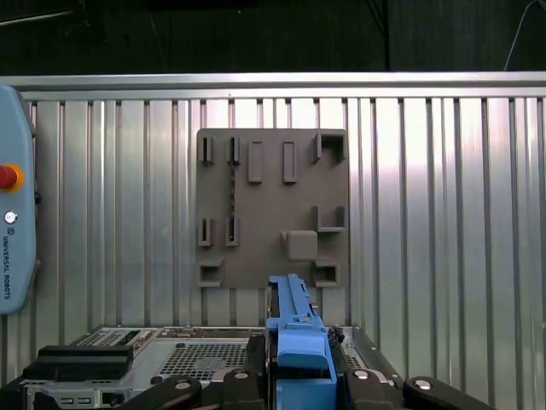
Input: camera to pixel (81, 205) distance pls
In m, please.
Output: 0.463 m.
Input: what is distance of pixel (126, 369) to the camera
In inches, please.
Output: 12.7 in.
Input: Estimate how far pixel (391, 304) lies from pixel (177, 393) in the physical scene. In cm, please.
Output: 42.1 cm.
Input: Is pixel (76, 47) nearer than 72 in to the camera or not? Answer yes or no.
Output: Yes.
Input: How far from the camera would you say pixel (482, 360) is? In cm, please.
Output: 46.3 cm.
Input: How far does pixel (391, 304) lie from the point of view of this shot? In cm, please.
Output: 46.4 cm.
